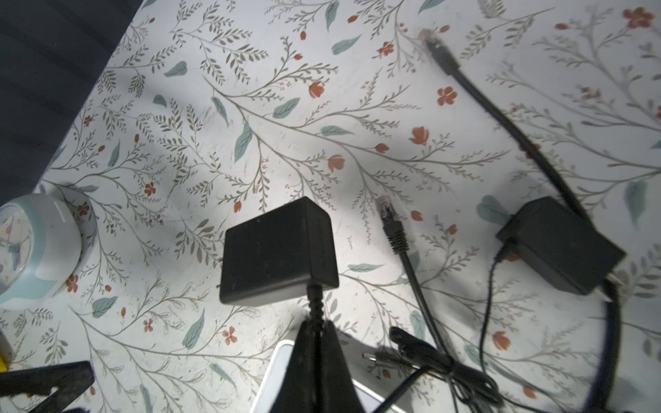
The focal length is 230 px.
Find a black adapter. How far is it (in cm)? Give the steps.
Position in the image: (279, 255)
Edges: (222, 264), (333, 239)
Apparent span = sqrt((333 - 222)**2 + (264 - 239)**2) = 114 px
Real span ~ 5.1 cm
Depth = focal length * real span / apparent span = 230 * 5.1 / 114 = 10.3 cm
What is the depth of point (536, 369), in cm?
15.5
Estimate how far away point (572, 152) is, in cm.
17.3
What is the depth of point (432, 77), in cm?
20.6
